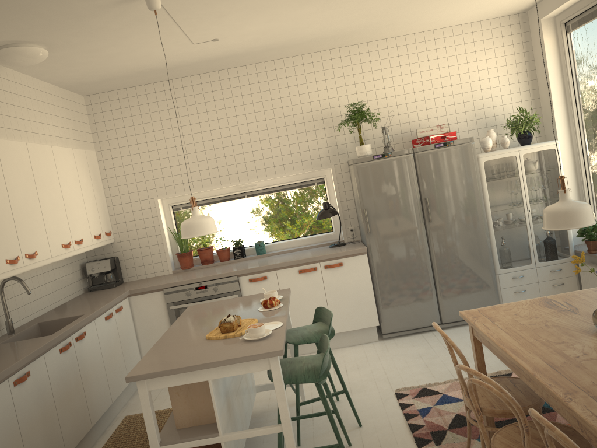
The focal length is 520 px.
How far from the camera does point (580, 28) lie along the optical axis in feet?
15.2

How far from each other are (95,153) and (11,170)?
162cm

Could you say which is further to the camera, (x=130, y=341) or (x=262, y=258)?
(x=262, y=258)

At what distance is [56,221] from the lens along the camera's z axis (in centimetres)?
425

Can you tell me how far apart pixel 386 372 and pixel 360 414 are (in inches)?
27.7

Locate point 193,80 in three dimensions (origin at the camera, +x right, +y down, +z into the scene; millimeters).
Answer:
(-1073, -1421, 5273)

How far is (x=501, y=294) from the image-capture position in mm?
4964

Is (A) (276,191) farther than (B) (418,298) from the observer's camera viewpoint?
Yes

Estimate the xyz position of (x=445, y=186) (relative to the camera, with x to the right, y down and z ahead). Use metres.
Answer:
(1.37, -0.32, 4.82)

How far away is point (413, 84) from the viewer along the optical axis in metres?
5.26

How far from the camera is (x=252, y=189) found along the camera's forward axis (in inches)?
217

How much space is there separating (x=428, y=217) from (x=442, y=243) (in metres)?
0.28

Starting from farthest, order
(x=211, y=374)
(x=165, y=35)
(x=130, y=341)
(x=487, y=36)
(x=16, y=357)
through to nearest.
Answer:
1. (x=487, y=36)
2. (x=130, y=341)
3. (x=165, y=35)
4. (x=16, y=357)
5. (x=211, y=374)

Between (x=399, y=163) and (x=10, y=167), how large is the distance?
3.20 metres

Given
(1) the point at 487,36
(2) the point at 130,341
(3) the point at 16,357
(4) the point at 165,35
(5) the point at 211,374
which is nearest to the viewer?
(5) the point at 211,374

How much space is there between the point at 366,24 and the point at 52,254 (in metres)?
3.27

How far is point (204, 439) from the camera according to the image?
2.62 m

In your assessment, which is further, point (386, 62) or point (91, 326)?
point (386, 62)

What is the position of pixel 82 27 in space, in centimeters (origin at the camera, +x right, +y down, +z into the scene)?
(-141, -126, 339)

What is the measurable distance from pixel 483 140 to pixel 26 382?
4.17m

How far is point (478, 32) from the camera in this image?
521 centimetres

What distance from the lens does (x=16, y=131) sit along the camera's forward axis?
3.89 m

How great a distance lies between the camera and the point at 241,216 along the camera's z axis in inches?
219
